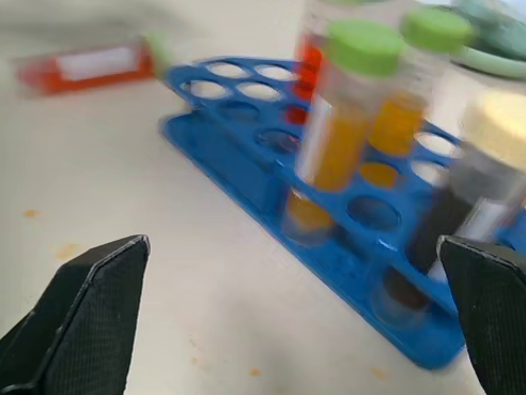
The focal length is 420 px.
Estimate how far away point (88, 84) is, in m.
0.335
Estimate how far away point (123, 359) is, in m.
0.082
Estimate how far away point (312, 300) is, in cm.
23.0
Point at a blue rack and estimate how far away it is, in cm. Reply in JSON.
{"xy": [235, 135], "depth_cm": 25.1}
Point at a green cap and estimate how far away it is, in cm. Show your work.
Location: (364, 47)
Opposite edges: (328, 38), (398, 56)
Span in pixels = sqrt((398 - 328)**2 + (56 - 38)**2) = 72 px
True span ~ 3.1 cm
Depth = focal length * true span / span in pixels = 420 * 3.1 / 72 = 18.1 cm
